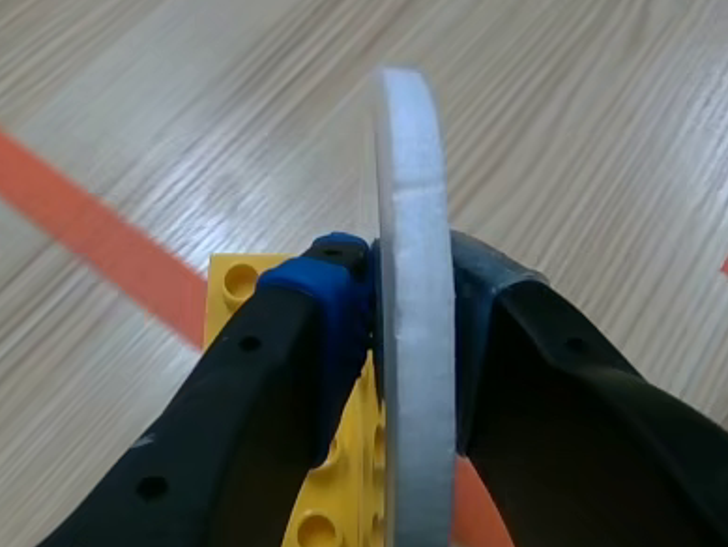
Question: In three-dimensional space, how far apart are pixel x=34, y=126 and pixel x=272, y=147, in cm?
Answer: Roughly 9.0cm.

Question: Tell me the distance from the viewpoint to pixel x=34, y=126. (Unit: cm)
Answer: Roughly 26.3cm.

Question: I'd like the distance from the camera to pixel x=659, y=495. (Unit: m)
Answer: Roughly 0.071m.

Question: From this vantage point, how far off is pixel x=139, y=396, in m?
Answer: Roughly 0.217m.

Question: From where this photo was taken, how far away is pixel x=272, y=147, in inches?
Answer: Roughly 10.0in.

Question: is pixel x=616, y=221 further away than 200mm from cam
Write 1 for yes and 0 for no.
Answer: 1

